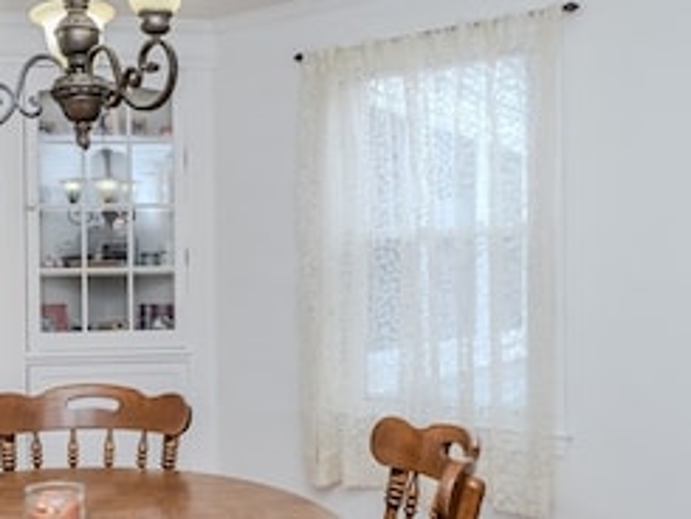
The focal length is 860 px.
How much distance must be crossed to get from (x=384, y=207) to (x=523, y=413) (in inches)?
37.0

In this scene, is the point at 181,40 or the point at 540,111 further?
the point at 181,40

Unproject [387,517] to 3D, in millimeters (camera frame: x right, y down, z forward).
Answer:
(88, 614, 2091)

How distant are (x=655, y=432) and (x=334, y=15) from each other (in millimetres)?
2046

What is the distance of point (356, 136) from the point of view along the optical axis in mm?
3566

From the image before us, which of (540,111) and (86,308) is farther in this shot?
(86,308)

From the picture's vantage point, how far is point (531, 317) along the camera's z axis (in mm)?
3210

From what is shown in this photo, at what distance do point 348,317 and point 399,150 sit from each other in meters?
0.71

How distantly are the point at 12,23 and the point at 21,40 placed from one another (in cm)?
8

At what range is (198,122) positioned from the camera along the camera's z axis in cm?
393

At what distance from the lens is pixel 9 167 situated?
3.63 metres

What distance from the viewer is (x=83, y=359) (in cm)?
371

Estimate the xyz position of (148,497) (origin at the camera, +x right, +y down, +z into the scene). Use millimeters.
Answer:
(-493, 585, 2069)

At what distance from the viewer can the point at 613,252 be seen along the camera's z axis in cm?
316

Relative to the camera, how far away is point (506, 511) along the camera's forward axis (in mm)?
3308

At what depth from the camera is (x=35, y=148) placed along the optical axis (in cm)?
370

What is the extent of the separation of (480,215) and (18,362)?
206cm

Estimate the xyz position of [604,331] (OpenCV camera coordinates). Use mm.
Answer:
(887, 249, 3181)

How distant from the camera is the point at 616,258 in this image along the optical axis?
124 inches

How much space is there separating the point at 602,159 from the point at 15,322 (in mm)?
2472
